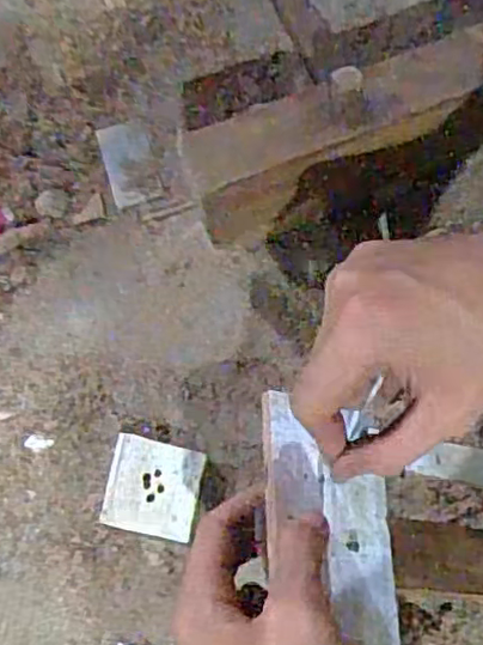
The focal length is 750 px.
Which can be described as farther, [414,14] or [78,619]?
[414,14]

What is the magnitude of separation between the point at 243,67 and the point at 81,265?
0.165m

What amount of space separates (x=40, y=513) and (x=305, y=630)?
0.218 metres

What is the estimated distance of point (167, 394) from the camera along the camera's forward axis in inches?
17.59

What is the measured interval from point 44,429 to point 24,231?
0.126 metres

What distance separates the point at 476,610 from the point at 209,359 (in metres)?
0.210

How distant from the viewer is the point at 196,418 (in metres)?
0.442

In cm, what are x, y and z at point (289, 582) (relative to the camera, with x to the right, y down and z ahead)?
(1.8, 9.8, 27.5)

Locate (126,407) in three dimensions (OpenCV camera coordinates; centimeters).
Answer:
(-6.8, 5.0, 44.6)

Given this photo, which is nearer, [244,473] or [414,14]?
[244,473]

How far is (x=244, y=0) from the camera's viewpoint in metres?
0.512

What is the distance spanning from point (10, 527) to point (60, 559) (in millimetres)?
34

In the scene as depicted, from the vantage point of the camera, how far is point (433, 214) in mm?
465

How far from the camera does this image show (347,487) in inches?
13.49

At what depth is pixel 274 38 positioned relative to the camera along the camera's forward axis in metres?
0.501

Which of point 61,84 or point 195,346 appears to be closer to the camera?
point 195,346

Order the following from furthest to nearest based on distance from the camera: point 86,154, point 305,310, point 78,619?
point 86,154 > point 305,310 > point 78,619

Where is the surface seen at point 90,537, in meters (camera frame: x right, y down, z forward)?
(-0.086, 0.122, 0.424)

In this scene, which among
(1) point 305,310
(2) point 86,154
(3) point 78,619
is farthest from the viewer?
(2) point 86,154

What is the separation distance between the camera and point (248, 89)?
50.1 centimetres

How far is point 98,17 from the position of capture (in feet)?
1.696

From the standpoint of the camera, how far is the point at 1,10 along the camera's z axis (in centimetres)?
51.6

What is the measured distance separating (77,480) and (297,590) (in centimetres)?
20.0
